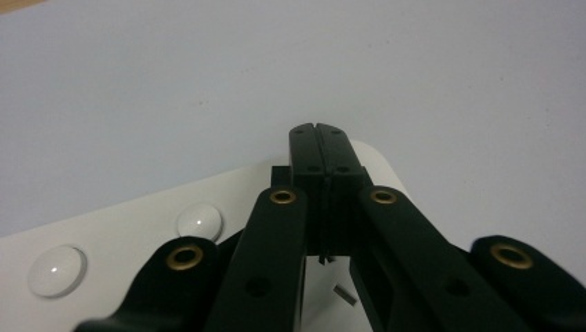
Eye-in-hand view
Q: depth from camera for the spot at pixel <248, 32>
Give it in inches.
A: 7.9in.
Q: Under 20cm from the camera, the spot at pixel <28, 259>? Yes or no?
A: Yes.
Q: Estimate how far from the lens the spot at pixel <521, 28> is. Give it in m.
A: 0.225m.
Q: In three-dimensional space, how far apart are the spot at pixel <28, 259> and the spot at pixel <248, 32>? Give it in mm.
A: 170mm.
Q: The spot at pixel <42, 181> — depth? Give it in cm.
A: 13.5cm.
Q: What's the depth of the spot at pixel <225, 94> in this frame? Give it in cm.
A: 17.0cm.
